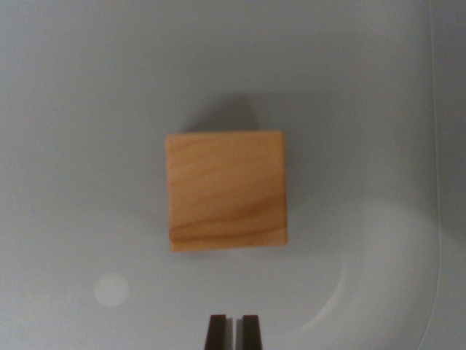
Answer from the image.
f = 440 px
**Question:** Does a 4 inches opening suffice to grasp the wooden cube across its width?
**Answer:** yes

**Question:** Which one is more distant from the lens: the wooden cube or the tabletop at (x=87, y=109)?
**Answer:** the tabletop

